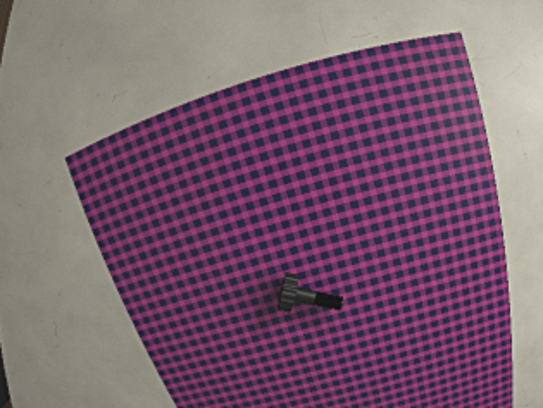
Input: Find the real distance, not the image one, between the bolt seen at (304, 295) and the surface at (287, 309). Use a full sentence.
Output: The 3D distance between the bolt seen at (304, 295) and the surface at (287, 309) comes to 1.4 cm.
Input: Distance of the surface at (292, 80) relative to the surface at (130, 295)? Use a full sentence.
Output: From the surface at (130, 295) to the surface at (292, 80) it is 17.7 cm.
Input: Report the depth value at the bolt seen at (304, 295). Use a full sentence.
Output: The bolt seen at (304, 295) lies at roughly 24.3 cm from the camera.
Input: So is the surface at (130, 295) further from the camera than 56 cm, would you say?
Output: no
Input: Depth of the surface at (300, 386) from the viewer? Use a full sentence.
Output: Measured from the camera, the surface at (300, 386) is 27.3 cm away.
Input: Has the surface at (76, 257) got more than 41 cm of space between it and the camera?
Output: no
Input: Tell me the distance between the camera and the surface at (285, 195). Tell me briefly.
Output: The depth of the surface at (285, 195) is 24.9 cm.
